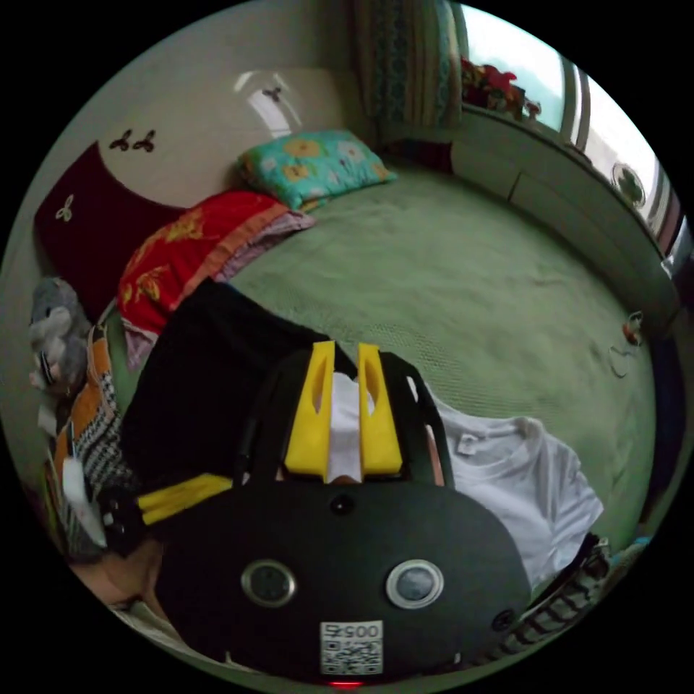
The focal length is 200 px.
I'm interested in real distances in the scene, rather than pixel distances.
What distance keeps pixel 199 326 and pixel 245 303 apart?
8.3cm

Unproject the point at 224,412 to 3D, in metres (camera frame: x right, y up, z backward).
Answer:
(-0.163, -0.082, -0.239)

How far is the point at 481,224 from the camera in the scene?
1.894ft

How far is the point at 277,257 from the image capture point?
20.34 inches

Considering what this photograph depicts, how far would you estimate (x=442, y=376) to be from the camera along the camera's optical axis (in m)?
0.323

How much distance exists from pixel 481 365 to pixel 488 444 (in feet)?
0.472

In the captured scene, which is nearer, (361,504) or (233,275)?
(361,504)

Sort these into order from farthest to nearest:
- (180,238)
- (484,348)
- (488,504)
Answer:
(180,238) → (484,348) → (488,504)

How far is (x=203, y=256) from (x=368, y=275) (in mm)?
455

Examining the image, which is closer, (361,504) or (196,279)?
(361,504)

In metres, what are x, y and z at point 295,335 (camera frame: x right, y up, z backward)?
(-0.066, 0.022, -0.265)

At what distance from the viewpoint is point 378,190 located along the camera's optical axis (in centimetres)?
70.5

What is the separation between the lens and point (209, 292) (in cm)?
29.2

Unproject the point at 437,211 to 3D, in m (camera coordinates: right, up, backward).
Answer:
(0.348, 0.527, -0.607)

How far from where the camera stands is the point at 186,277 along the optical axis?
430mm

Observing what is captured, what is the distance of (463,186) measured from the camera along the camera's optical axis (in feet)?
2.555

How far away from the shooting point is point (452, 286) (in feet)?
1.380

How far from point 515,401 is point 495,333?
0.147 meters

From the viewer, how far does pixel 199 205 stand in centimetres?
50.9

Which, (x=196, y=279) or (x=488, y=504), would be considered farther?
(x=196, y=279)

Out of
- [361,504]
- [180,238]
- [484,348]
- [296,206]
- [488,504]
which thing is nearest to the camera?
[361,504]

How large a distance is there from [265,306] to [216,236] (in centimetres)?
28.6

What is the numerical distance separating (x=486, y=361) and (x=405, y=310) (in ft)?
0.621
